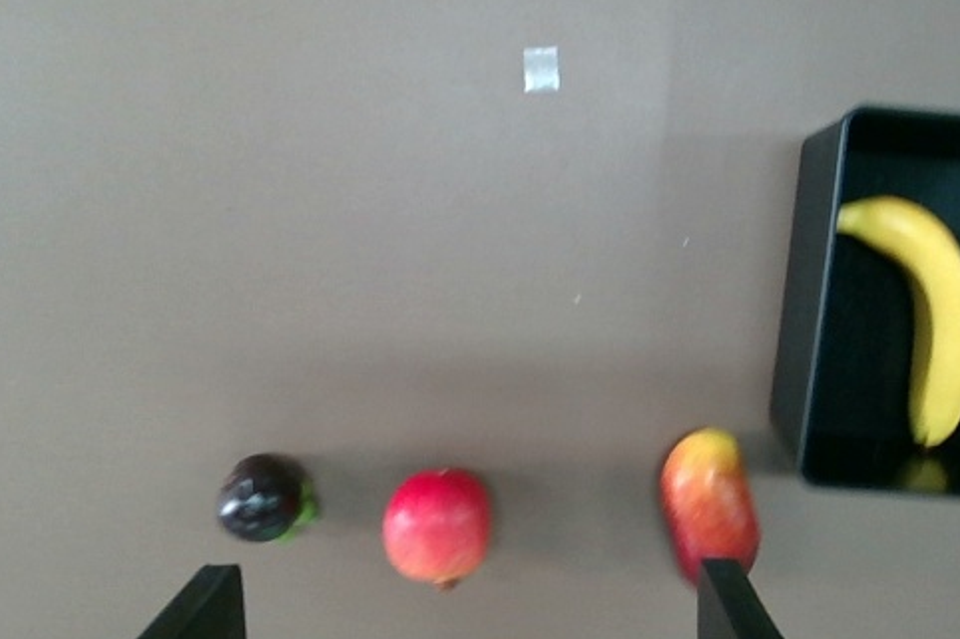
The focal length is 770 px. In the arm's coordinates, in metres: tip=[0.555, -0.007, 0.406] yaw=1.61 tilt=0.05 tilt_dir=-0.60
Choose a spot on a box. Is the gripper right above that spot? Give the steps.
Box: pixel (813, 325)
Spot straight below the gripper: (528, 298)
Offset right in the image ≈ 0.181 m
Offset up in the image ≈ -0.006 m
Image right, in the arm's axes = (cos(yaw), sin(yaw)) = (cos(1.61), sin(1.61)) = (-0.039, 0.999)
Image up, in the arm's axes = (-sin(yaw), cos(yaw)) = (-0.999, -0.039)
Move = offset right × image right + offset up × image up = 0.181 × (-0.039, 0.999) + (-0.006) × (-0.999, -0.039) = (-0.001, 0.181) m
Target = tip + move = (0.555, -0.007) + (-0.001, 0.181) = (0.554, 0.174) m
Length of the move = √((-0.001)² + 0.181²) = 0.181 m
Lined up (within 0.02 m)? 0.181 ≥ 0.02, so no
